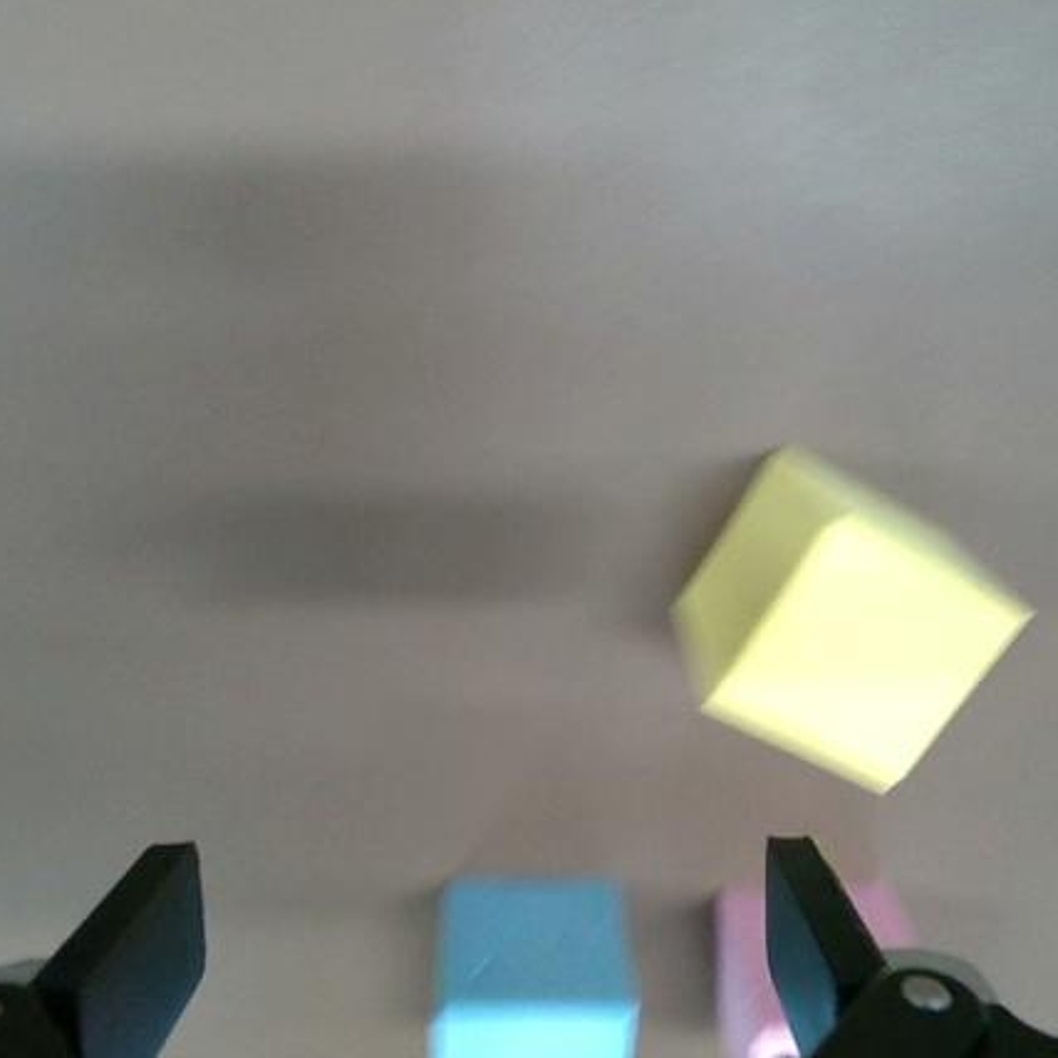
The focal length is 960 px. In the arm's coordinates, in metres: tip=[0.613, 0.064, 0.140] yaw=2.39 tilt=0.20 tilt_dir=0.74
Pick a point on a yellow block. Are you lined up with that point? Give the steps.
Yellow block: at (836, 625)
Going straight down, the gripper lands at: (517, 553)
Offset right in the image ≈ 0.086 m
Offset up in the image ≈ -0.001 m
Image right, in the arm's axes = (cos(yaw), sin(yaw)) = (cos(2.39), sin(2.39)) = (-0.731, 0.683)
Image up, in the arm's axes = (-sin(yaw), cos(yaw)) = (-0.683, -0.731)
Move = offset right * image right + offset up * image up = 0.086 * (-0.731, 0.683) + (-0.001) * (-0.683, -0.731) = (-0.062, 0.059) m
New position = tip + move = (0.613, 0.064) + (-0.062, 0.059) = (0.551, 0.123) m
Distance to move = sqrt((-0.062)^2 + 0.059^2) = 0.086 m
Lined up (within 0.02 m)? 0.086 >= 0.02, so no
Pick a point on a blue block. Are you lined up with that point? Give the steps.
Blue block: at (538, 1004)
Going straight down, the gripper lands at: (517, 553)
Offset right in the image ≈ 0.006 m
Offset up in the image ≈ -0.135 m
Image right, in the arm's axes = (cos(yaw), sin(yaw)) = (cos(2.39), sin(2.39)) = (-0.731, 0.683)
Image up, in the arm's axes = (-sin(yaw), cos(yaw)) = (-0.683, -0.731)
Move = offset right * image right + offset up * image up = 0.006 * (-0.731, 0.683) + (-0.135) * (-0.683, -0.731) = (0.088, 0.103) m
New position = tip + move = (0.613, 0.064) + (0.088, 0.103) = (0.701, 0.167) m
Distance to move = sqrt(0.088^2 + 0.103^2) = 0.135 m
Lined up (within 0.02 m)? 0.135 >= 0.02, so no
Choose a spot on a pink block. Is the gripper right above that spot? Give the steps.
Pink block: at (754, 1029)
Going straight down, the gripper lands at: (517, 553)
Offset right in the image ≈ 0.074 m
Offset up in the image ≈ -0.143 m
Image right, in the arm's axes = (cos(yaw), sin(yaw)) = (cos(2.39), sin(2.39)) = (-0.731, 0.683)
Image up, in the arm's axes = (-sin(yaw), cos(yaw)) = (-0.683, -0.731)
Move = offset right * image right + offset up * image up = 0.074 * (-0.731, 0.683) + (-0.143) * (-0.683, -0.731) = (0.044, 0.155) m
New position = tip + move = (0.613, 0.064) + (0.044, 0.155) = (0.657, 0.219) m
Distance to move = sqrt(0.044^2 + 0.155^2) = 0.161 m
Lined up (within 0.02 m)? 0.161 >= 0.02, so no
